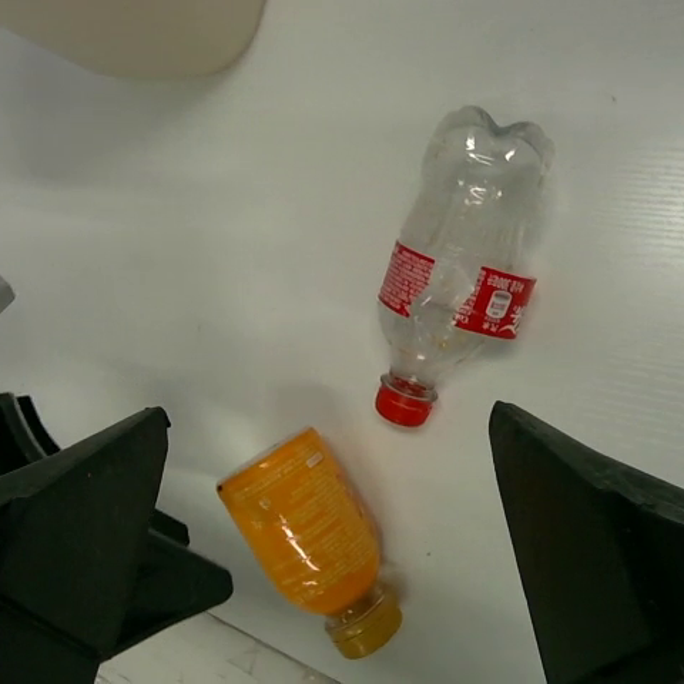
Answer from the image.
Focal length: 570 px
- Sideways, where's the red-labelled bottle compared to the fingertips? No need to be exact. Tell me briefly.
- 6 centimetres to the right, approximately.
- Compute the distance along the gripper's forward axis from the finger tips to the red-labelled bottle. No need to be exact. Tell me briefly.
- The red-labelled bottle: 10 centimetres.
